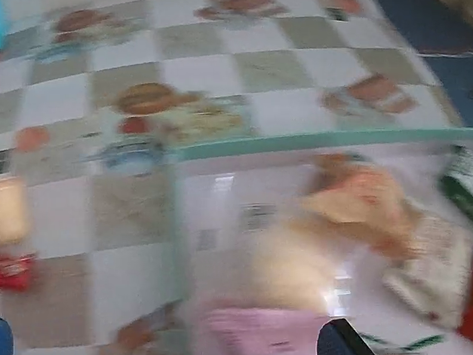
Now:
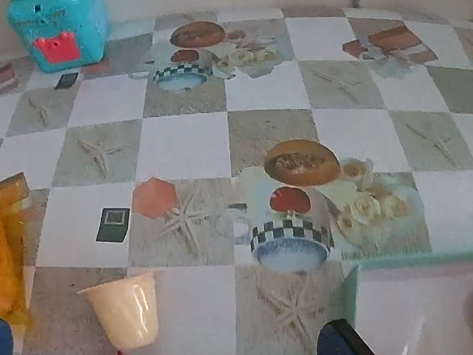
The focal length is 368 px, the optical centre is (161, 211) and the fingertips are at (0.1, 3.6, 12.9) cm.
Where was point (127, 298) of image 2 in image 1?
out of view
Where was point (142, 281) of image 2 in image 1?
[8, 186]
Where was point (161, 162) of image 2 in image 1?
[37, 114]
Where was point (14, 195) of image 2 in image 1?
out of view
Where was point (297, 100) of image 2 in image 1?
[147, 56]
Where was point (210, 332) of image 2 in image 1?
[69, 227]
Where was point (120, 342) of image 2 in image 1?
out of view
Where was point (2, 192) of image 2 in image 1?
out of view
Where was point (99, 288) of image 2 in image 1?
out of view
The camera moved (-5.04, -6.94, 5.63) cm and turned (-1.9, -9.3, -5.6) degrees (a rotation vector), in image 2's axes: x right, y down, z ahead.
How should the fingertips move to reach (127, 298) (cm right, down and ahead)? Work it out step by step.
Match in image 1: out of view, so can't triangulate
Depth by eye ≈ 18.3 cm
Right of the camera = (x − centre x) × depth / focal length = (127 − 161) × 18.3 / 368 = -1.7 cm
Down from the camera = (y − centre y) × depth / focal length = (298 − 211) × 18.3 / 368 = 4.3 cm
Offset = (right, down, depth) − fingertips = (-1.7, 4.3, 18.3) − (0.1, 3.6, 12.9) = (-1.8, 0.7, 5.4) cm
If I closed now, would that point be between the fingertips? no
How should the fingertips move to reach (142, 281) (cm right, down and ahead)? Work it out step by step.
Match in image 1: (8, 186)
Lens distortion: noticeable, but triangulation still works here
Corrected for the turn = (8, 186) rotated by (1.9, 9.3, 5.6) degrees = (77, 164)
Shift in y = 164 − 281 = -117 px
Pixels from centre = 164 − 211 = -47 px
Depth = (focal length × move down − pixels from centre × move ahead) / shift = (368 × (-6.94) − (-47) × 5.63) / (-117) = (-2553.92 − (-264.61)) / (-117) = -2289.31 / (-117) = 19.6 cm
Right of the camera = (x − centre x) × depth / focal length = (142 − 161) × 19.6 / 368 = -1.0 cm
Down from the camera = (y − centre y) × depth / focal length = (281 − 211) × 19.6 / 368 = 3.7 cm
Offset = (right, down, depth) − fingertips = (-1.0, 3.7, 19.6) − (0.1, 3.6, 12.9) = (-1.1, 0.1, 6.7) cm
If I closed now, would that point be between the fingertips? no
